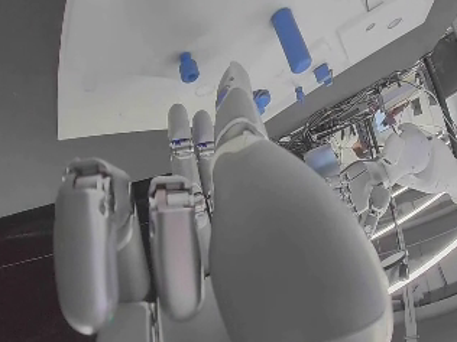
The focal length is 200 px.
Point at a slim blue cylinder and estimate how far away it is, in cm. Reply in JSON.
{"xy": [297, 54], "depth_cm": 12.8}
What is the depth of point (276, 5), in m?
0.14
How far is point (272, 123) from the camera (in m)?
0.54
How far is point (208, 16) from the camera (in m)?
0.12
